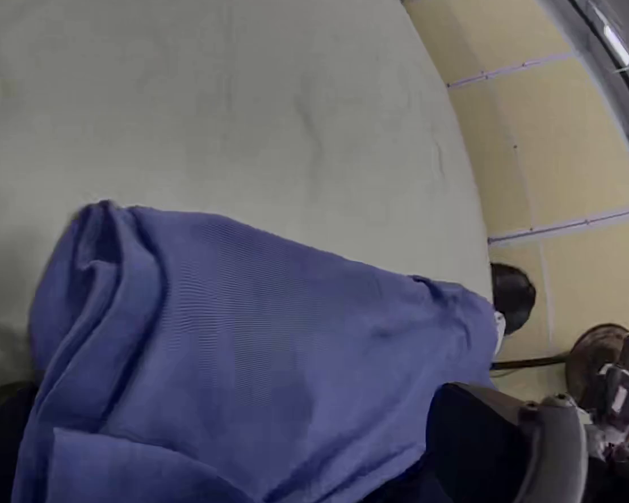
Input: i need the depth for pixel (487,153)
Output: 5 feet.
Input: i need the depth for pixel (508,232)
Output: 5 feet.
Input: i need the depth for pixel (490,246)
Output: 5 feet.
